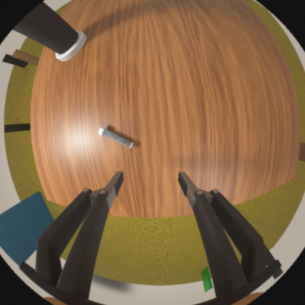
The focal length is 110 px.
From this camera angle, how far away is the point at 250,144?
0.163 metres

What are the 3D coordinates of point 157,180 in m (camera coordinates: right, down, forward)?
(0.007, 0.047, 0.187)

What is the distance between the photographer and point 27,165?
3.914 ft

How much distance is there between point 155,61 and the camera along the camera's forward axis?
148mm

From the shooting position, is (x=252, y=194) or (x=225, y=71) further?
(x=252, y=194)

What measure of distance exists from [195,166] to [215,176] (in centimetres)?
4.6

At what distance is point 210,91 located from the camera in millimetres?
153

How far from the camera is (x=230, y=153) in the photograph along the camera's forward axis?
17.0 cm

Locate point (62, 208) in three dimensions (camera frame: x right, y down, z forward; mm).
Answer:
(-1417, 899, 1255)

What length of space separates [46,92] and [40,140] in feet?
0.414

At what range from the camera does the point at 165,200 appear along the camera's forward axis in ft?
0.637

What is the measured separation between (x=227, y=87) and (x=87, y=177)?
0.316 metres

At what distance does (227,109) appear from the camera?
0.156m

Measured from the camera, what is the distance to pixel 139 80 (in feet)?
0.516

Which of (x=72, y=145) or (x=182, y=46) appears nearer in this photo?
(x=182, y=46)

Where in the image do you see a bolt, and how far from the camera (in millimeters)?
(114, 136), 167 millimeters

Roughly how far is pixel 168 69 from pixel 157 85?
0.038 metres

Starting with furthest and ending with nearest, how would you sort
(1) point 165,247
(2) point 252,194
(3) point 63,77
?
1. (1) point 165,247
2. (2) point 252,194
3. (3) point 63,77
